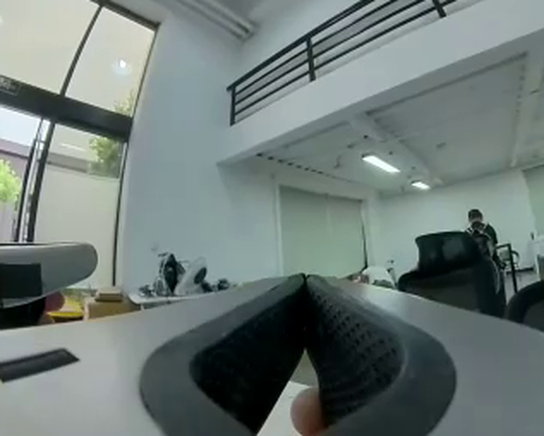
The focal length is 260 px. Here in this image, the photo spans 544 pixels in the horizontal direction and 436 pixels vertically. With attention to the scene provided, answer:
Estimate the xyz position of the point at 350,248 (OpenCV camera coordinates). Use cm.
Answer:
(174.2, 71.3, 571.7)

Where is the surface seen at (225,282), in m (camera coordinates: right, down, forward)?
(-0.471, 0.657, 2.700)

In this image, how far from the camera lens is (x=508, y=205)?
4335 mm

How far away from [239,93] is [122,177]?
1.99 meters

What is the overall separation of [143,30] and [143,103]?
54.51 inches

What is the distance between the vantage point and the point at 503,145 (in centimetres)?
334.5

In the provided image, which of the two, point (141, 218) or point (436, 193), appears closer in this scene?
point (141, 218)

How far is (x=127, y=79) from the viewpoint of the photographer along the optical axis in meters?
2.90

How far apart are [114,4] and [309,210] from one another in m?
4.67

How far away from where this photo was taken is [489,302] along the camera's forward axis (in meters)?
0.89

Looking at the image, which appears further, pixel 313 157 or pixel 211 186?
pixel 313 157

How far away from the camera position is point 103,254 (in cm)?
269.7

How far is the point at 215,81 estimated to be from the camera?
11.483 feet

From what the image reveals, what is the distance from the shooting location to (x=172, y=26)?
3034mm

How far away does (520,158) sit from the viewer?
154.67 inches

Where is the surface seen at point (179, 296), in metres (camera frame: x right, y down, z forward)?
(-0.816, 0.703, 2.314)

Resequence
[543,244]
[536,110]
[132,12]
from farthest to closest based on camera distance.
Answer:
[543,244] → [132,12] → [536,110]

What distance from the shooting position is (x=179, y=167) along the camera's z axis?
306.7 cm

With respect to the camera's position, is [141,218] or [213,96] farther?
[213,96]

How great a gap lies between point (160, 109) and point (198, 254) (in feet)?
5.99

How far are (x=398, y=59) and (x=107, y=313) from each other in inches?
127.58

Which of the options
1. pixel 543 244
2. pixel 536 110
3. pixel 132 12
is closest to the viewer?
pixel 536 110

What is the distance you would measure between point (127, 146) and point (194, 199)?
1026mm
